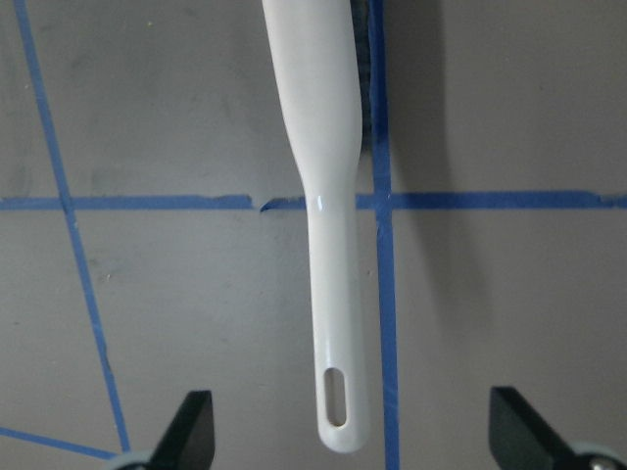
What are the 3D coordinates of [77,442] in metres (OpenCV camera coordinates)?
(-0.221, 0.192, 0.422)

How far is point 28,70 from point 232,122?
0.16 meters

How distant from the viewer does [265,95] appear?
26.5 cm

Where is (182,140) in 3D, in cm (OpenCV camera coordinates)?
(-8.5, -6.2, 29.2)

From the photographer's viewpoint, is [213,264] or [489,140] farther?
[213,264]

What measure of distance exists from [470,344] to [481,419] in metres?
0.05

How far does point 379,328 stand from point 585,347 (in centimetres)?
11.4

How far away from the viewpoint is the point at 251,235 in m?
0.30

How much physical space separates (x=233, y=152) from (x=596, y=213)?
204 millimetres

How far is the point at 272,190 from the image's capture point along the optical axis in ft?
0.93

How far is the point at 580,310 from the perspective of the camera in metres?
0.24

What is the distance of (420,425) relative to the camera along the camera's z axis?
0.980 feet

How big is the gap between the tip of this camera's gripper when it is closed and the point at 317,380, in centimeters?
5.6

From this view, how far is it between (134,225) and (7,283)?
156 mm

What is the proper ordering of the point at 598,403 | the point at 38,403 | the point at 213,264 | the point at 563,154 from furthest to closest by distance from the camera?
the point at 38,403 → the point at 213,264 → the point at 598,403 → the point at 563,154

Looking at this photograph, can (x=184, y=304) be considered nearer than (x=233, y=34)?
No

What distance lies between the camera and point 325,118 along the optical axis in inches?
7.80

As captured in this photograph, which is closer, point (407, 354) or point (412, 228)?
point (412, 228)

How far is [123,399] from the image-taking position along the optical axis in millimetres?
384

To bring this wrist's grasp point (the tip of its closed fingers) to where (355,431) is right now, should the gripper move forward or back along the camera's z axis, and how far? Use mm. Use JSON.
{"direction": "forward", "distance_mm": 48}

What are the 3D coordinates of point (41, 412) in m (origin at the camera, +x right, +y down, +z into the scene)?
(-0.258, 0.167, 0.427)

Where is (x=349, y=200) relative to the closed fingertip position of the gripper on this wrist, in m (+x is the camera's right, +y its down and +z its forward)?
(0.004, -0.074, 0.048)

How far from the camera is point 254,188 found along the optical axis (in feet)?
0.94

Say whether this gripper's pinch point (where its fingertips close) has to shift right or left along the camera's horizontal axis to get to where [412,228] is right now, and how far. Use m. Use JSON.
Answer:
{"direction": "right", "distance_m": 0.044}

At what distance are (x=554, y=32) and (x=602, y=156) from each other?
64mm

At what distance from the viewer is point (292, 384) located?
32.2 cm

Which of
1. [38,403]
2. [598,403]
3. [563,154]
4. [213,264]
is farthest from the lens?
[38,403]
